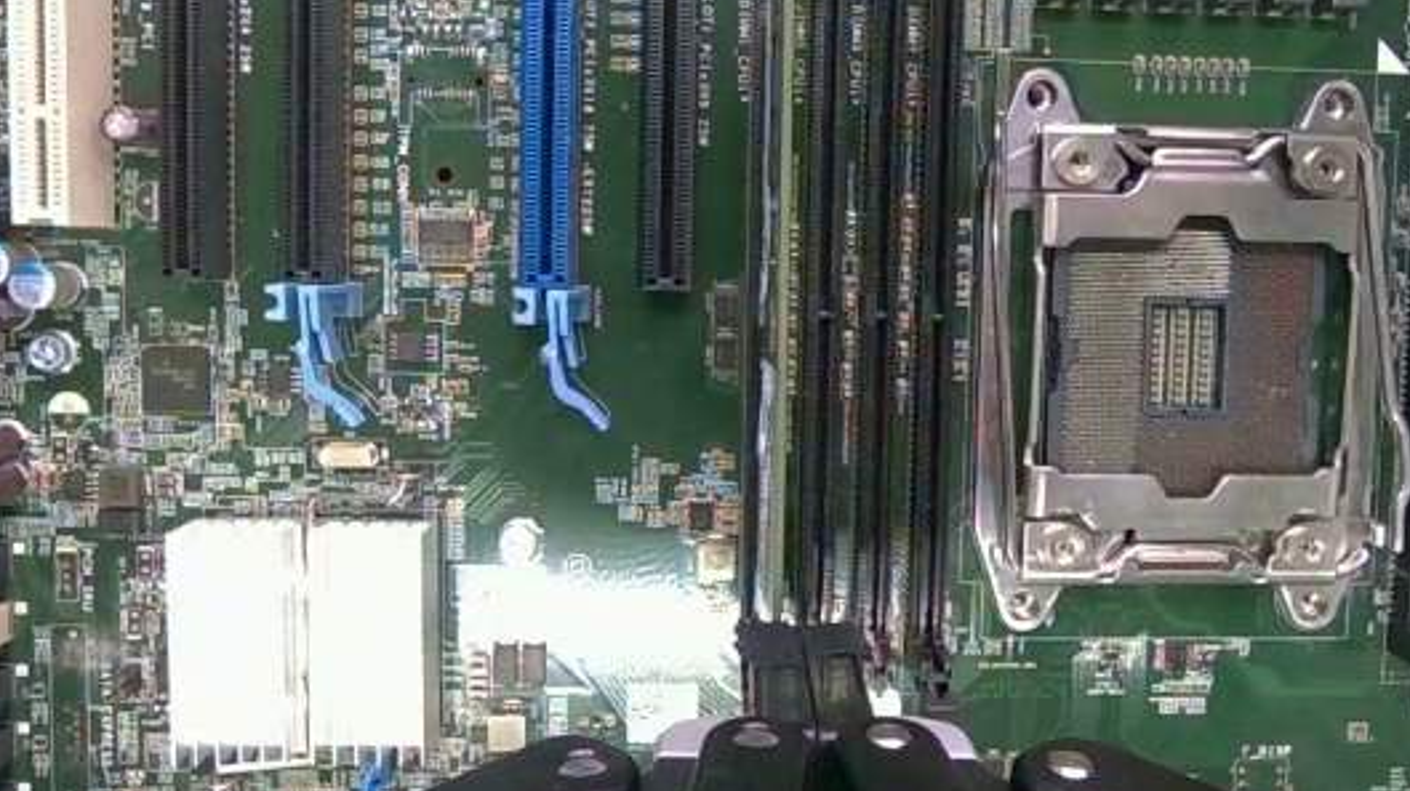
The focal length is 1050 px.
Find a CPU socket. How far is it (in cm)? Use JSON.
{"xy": [1190, 392], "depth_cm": 19.4}
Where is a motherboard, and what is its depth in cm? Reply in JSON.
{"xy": [585, 179], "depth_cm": 18.9}
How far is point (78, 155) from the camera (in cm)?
17.4
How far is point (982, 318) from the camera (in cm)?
19.3
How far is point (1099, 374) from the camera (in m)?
0.19
